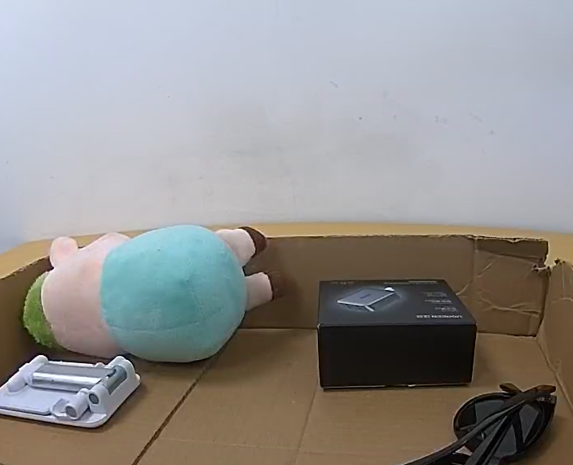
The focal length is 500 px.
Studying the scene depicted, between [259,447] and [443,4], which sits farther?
[443,4]

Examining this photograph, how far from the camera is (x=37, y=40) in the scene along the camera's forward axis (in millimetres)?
940

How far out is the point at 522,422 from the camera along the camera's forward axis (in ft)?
0.747

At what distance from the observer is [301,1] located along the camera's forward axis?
2.742 feet

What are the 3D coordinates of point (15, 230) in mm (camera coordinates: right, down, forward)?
(-624, -40, 1047)

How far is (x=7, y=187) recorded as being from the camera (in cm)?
102.7

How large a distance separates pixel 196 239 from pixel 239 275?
1.64 inches

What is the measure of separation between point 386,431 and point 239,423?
0.284 feet

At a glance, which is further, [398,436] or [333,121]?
[333,121]

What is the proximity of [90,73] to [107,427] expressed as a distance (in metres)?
0.845

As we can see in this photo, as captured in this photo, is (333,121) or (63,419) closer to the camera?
(63,419)

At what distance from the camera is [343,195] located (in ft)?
2.938

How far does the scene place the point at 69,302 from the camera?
0.348m

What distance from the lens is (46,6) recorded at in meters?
0.920

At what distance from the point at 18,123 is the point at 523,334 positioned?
105.4 centimetres

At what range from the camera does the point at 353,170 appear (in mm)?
882

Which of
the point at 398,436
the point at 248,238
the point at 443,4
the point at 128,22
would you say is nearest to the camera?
the point at 398,436

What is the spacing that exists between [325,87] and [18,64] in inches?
26.36

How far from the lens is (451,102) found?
82.3cm

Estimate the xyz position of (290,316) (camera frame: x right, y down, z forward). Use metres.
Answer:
(0.003, 0.070, 0.413)

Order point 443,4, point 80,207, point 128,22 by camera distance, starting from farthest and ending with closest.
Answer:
point 80,207 → point 128,22 → point 443,4

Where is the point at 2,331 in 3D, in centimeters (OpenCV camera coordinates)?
(-23.0, 6.4, 35.4)

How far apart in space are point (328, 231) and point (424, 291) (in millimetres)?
480
